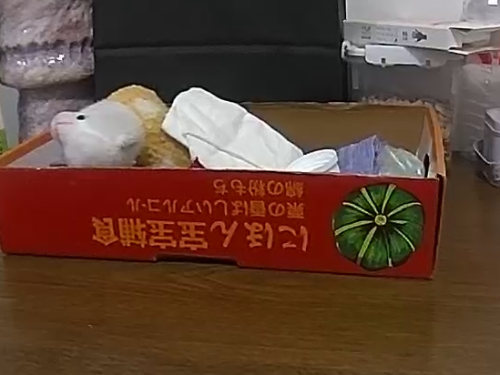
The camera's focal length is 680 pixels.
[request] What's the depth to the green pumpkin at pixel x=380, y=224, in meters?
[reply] Somewhere near 0.427 m.
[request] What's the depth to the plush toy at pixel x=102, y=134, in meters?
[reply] Somewhere near 0.451 m.
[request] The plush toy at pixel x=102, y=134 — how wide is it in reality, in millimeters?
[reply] Somewhere near 67 mm.
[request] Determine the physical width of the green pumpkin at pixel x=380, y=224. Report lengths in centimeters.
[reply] 6.0 cm
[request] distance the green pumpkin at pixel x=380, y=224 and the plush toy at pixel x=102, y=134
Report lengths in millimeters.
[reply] Straight line: 197 mm.
